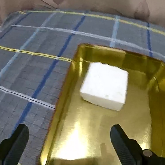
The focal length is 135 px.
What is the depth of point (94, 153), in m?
0.171
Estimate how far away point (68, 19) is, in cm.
37.1
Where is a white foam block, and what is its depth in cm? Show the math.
Location: (104, 88)
Endpoints: (84, 78), (126, 92)
Span in pixels = √((126 - 84)² + (92 - 78)²) = 44 px
Actual span ≈ 7.0 cm
Distance from the camera = focal length · actual span / span in pixels = 135 · 7.0 / 44 = 21.5 cm
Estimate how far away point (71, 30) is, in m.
0.337
